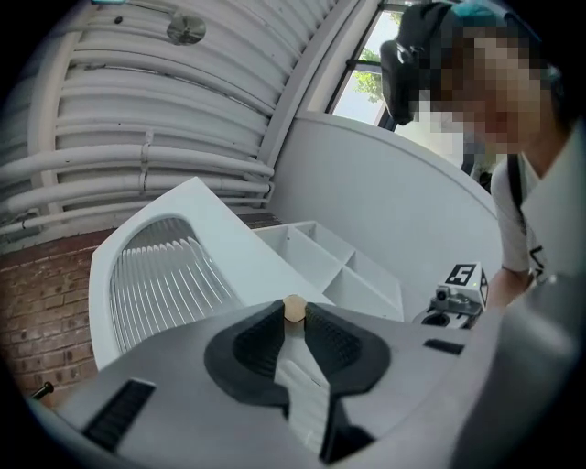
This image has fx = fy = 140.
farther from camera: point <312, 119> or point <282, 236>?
point <312, 119>
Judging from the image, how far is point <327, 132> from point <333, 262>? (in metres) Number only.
1.180
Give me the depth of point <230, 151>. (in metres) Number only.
1.193
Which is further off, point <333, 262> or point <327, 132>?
point <327, 132>
